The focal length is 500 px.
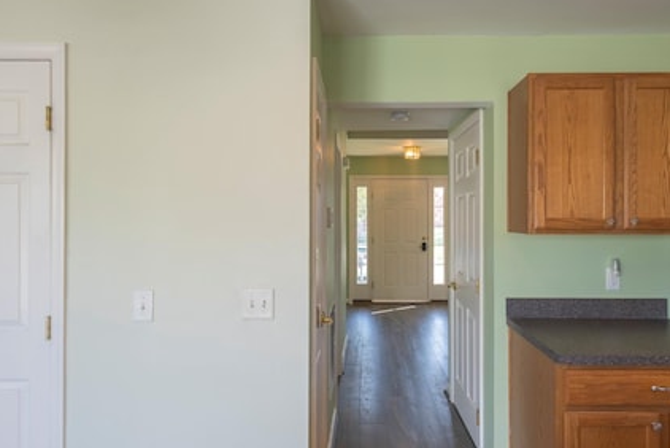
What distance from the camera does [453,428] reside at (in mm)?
3392

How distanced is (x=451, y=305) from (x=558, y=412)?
1.77 metres

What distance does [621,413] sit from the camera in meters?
1.87

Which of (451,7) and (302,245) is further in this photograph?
(451,7)

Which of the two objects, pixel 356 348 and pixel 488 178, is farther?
pixel 356 348

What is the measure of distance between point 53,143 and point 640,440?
8.10ft

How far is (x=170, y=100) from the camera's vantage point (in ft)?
6.24

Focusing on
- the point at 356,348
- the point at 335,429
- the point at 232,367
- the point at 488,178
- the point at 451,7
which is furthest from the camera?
the point at 356,348

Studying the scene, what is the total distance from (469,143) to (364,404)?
2158 millimetres

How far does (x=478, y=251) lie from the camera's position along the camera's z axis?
2899 mm

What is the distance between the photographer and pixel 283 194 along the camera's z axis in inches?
74.0

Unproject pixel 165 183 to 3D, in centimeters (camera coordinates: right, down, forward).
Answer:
(-63, -15, 190)

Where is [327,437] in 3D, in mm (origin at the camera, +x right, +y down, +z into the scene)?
(-39, 1230, 2876)

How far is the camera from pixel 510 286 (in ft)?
8.63

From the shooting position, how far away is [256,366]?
6.13ft

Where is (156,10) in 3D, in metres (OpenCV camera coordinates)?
(-0.67, -0.80, 1.91)

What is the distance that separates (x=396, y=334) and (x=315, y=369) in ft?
14.1

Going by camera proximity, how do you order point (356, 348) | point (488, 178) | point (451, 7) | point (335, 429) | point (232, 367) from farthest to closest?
point (356, 348) > point (335, 429) > point (488, 178) > point (451, 7) > point (232, 367)

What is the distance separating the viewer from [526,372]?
2327 millimetres

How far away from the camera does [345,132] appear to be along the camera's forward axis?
14.6ft

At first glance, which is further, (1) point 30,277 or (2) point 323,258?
(2) point 323,258

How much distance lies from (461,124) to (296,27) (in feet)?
5.54

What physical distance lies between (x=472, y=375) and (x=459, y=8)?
6.90ft
